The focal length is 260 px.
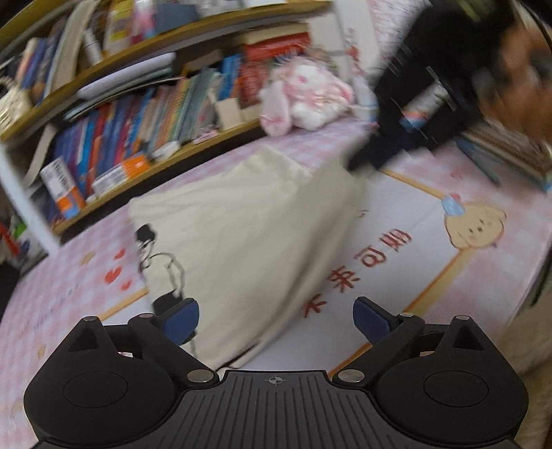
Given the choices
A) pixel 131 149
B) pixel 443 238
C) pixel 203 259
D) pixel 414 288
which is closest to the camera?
pixel 414 288

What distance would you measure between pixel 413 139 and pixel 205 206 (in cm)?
28.6

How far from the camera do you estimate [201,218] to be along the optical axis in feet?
1.136

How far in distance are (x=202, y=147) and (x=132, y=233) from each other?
0.892ft

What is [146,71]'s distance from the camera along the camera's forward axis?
40.5 cm

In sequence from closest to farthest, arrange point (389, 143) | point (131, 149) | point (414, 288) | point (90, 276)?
point (389, 143), point (414, 288), point (90, 276), point (131, 149)

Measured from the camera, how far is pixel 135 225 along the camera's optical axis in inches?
14.45

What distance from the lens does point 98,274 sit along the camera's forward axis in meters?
0.328

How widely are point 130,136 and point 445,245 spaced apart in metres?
0.651

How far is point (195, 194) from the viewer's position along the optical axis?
0.380 metres

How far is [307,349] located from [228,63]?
65.7 centimetres

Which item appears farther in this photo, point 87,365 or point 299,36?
point 299,36

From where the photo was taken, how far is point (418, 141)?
0.503ft

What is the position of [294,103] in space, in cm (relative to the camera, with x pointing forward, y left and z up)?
(50.8, -3.8, 29.0)

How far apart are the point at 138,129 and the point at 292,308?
1.850 feet

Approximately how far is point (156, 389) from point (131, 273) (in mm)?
305

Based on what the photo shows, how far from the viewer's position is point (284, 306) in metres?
0.210

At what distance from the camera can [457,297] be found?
0.554 ft

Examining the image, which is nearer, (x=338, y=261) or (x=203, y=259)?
(x=338, y=261)

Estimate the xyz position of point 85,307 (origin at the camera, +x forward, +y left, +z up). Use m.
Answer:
(0.275, 0.267, -0.098)

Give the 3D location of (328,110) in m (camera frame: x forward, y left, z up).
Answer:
(0.516, -0.115, 0.281)

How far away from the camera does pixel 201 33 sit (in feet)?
1.552

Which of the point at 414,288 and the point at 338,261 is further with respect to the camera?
the point at 338,261
